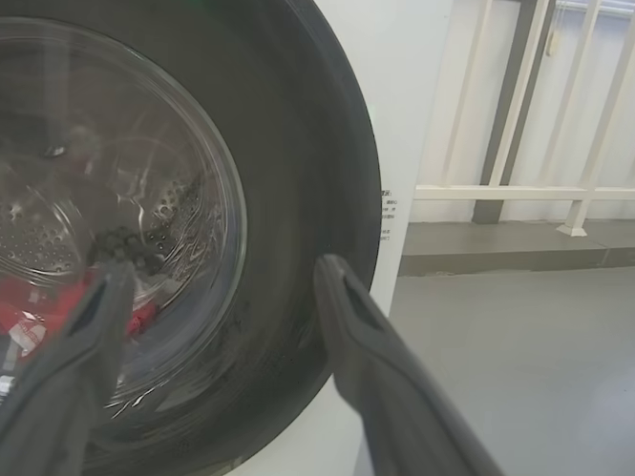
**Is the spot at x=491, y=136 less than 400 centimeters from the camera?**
yep

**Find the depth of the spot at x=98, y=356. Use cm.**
about 7.6 centimeters

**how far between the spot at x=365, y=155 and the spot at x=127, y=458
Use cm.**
about 30.6 centimeters

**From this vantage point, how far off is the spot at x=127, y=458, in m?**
about 0.365 meters

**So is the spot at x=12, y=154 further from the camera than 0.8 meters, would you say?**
nope

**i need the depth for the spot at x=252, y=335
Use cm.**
about 37.2 centimeters

